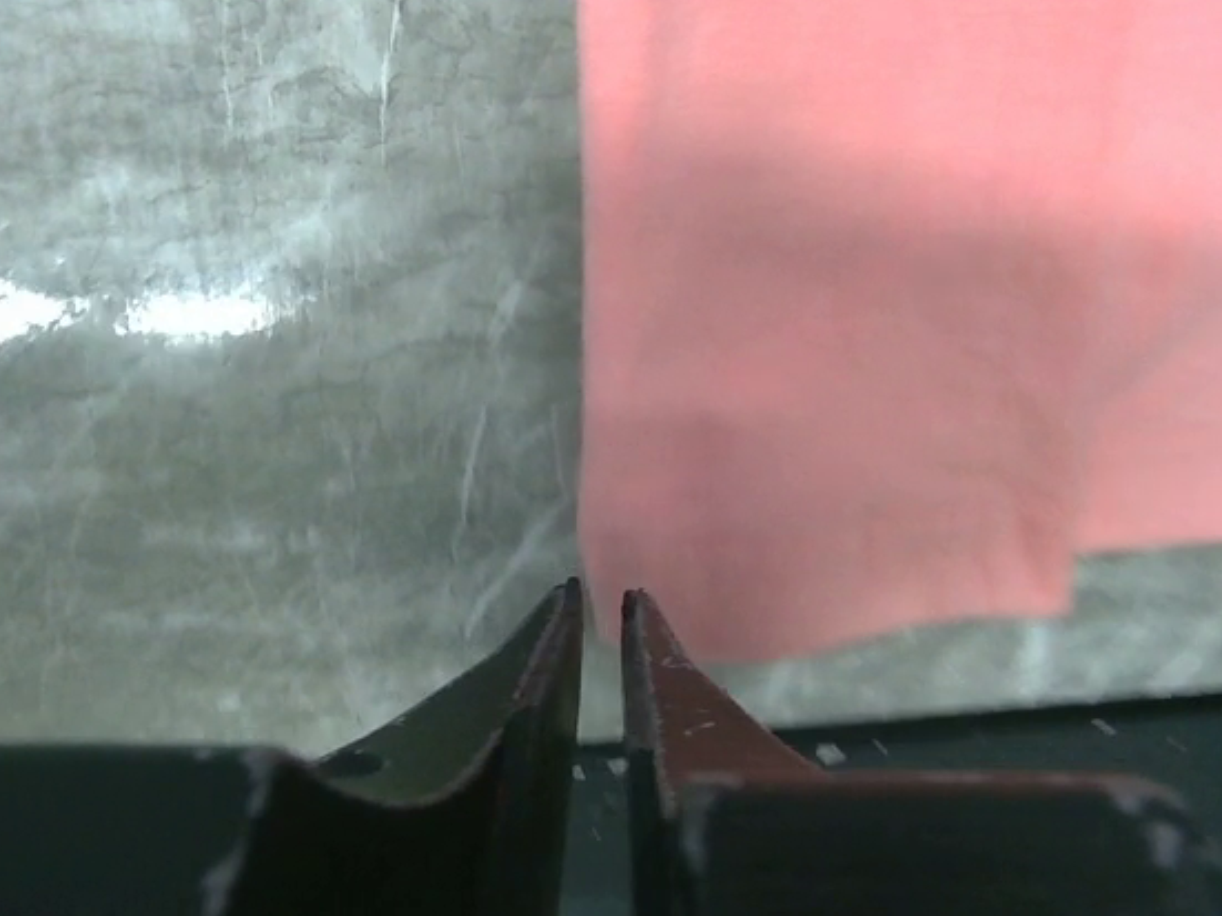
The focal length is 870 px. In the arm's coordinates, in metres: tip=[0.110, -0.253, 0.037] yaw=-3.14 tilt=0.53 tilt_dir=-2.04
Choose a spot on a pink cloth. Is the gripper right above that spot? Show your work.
Pink cloth: at (965, 253)
Going straight down, the gripper lands at: (570, 538)
Gap right in the image ≈ 0.075 m
Gap up in the image ≈ 0.055 m
Image right, in the arm's axes = (cos(yaw), sin(yaw)) = (cos(-3.14), sin(-3.14)) = (-1.000, -0.002)
Image up, in the arm's axes = (-sin(yaw), cos(yaw)) = (0.002, -1.000)
Move = gap right · image right + gap up · image up = 0.075 · (-1.000, -0.002) + 0.055 · (0.002, -1.000) = (-0.075, -0.055) m
Goal = tip + move = (0.110, -0.253) + (-0.075, -0.055) = (0.035, -0.308) m
Length of the move = √((-0.075)² + (-0.055)²) = 0.093 m
Lined up (within 0.02 m)? 0.093 ≥ 0.02, so no
